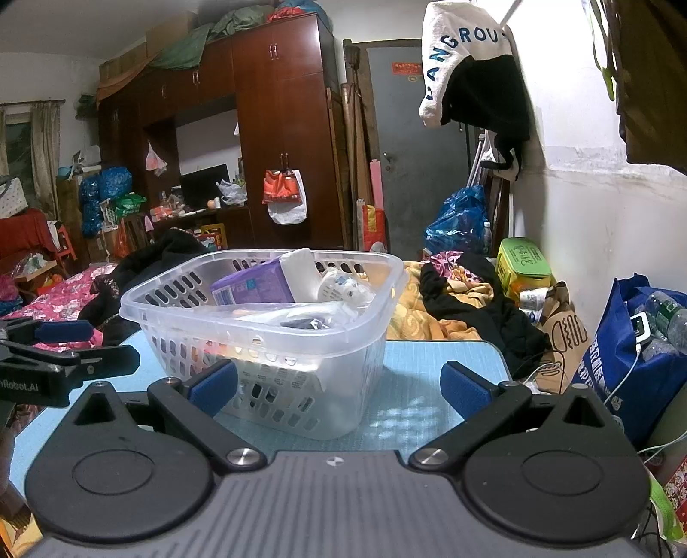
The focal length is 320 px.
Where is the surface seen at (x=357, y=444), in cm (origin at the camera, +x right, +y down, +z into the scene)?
(1.4, 14.1, 26.4)

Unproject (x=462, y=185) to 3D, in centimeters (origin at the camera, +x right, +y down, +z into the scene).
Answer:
(102.0, -84.9, 246.2)

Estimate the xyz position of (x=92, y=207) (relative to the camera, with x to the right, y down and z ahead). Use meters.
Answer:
(-2.503, -0.797, 2.449)

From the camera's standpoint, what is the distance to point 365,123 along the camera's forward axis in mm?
2537

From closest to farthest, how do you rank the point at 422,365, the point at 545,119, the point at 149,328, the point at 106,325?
1. the point at 149,328
2. the point at 422,365
3. the point at 545,119
4. the point at 106,325

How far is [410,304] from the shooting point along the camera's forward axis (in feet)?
3.570

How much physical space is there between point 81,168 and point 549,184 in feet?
13.117

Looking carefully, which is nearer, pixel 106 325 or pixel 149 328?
pixel 149 328

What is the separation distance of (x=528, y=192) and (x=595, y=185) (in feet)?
1.780

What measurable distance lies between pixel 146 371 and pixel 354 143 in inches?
99.66

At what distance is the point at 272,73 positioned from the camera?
2.099 m

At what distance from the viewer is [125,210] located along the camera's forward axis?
2.509 m

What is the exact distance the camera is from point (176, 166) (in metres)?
3.008

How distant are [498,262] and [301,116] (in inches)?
72.83

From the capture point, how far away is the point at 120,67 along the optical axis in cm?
222.8

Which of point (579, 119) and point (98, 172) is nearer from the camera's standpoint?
point (579, 119)

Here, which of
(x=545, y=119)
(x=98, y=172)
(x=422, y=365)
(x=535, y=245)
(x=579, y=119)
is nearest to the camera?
(x=422, y=365)

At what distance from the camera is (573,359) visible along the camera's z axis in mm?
724

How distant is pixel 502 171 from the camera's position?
1227 millimetres

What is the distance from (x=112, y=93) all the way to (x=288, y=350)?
153.74 inches

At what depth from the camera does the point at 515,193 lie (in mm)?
1317

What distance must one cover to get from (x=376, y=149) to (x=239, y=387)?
2593mm
